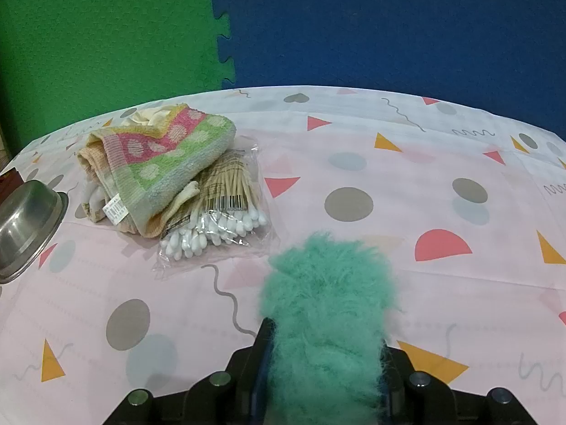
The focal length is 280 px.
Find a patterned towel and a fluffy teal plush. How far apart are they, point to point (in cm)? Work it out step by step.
Patterned towel: pixel (149, 166), depth ≈ 14.1 cm
Fluffy teal plush: pixel (328, 293), depth ≈ 10.8 cm
Difference in the image plane ≈ 12.6 cm
Depth difference = 14.1 - 10.8 = 3.3 cm
Distance = sqrt(difference in the image plane^2 + depth difference^2) = sqrt(12.6^2 + 3.3^2) = 13.0 cm
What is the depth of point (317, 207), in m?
0.18
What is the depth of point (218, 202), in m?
0.15
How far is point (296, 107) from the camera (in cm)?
28.4
